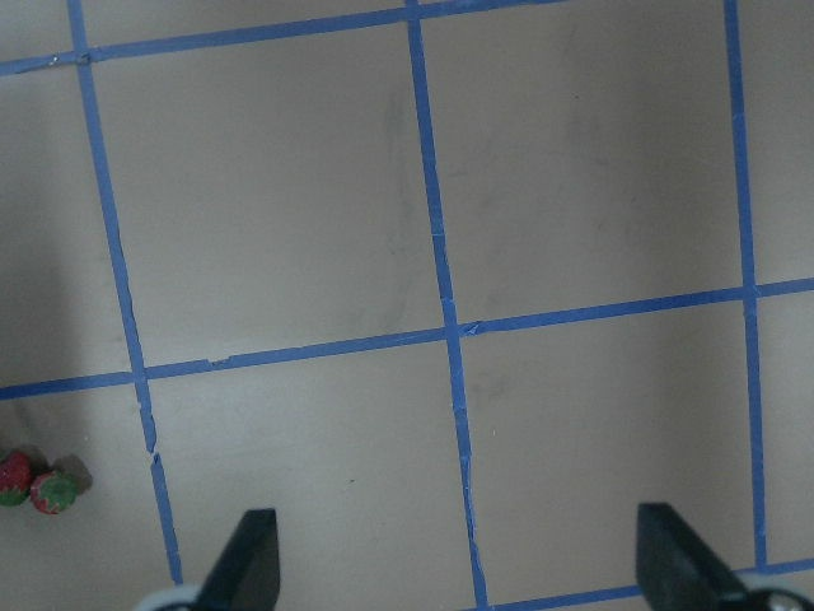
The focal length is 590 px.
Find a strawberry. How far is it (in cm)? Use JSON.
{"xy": [15, 470], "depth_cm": 44.3}
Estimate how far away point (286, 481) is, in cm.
47.2
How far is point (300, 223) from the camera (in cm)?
44.6
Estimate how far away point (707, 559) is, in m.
0.12
